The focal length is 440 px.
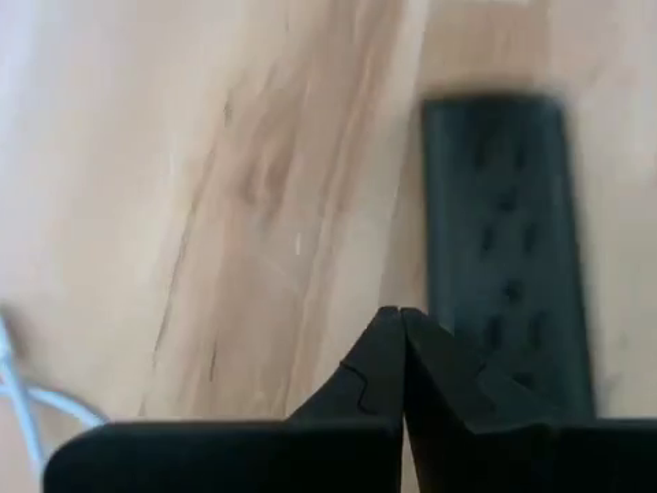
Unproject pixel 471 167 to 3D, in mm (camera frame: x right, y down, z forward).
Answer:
(47, -26, 143)

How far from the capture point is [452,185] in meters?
0.14

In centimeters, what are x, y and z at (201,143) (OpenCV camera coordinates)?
(-5.1, -4.2, 18.4)

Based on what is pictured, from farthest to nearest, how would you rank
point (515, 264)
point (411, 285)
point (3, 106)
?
point (3, 106)
point (411, 285)
point (515, 264)

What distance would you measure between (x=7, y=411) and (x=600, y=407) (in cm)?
21.3

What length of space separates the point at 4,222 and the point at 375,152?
15.0 cm

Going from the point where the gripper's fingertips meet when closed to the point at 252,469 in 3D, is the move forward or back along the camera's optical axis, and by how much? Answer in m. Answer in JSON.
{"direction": "back", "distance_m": 0.073}

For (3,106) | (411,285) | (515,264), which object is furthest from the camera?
(3,106)

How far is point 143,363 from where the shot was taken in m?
0.17

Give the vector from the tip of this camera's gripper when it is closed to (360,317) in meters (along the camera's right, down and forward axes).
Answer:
(-0.006, 0.006, 0.055)

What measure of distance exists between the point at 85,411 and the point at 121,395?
0.044ft

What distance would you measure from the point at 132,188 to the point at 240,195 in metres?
0.04

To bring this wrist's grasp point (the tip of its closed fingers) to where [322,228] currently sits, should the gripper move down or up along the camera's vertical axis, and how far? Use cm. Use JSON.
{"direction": "up", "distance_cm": 2.7}

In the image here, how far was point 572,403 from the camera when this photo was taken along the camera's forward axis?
126mm

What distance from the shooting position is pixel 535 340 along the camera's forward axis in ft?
0.43

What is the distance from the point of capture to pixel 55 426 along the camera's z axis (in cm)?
16.4

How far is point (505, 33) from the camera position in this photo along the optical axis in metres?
0.18

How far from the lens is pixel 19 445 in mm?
163

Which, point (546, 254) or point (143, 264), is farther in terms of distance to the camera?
point (143, 264)

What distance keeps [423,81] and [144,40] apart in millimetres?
121

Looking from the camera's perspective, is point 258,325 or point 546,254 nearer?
point 546,254

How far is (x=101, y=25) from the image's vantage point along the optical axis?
0.655 ft

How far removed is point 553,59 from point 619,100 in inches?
1.24

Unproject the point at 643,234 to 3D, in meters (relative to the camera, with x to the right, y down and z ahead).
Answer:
(0.121, -0.005, 0.160)

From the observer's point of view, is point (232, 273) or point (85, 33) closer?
point (232, 273)

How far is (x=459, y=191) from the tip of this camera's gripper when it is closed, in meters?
0.06

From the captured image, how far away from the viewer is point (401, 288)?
0.539ft
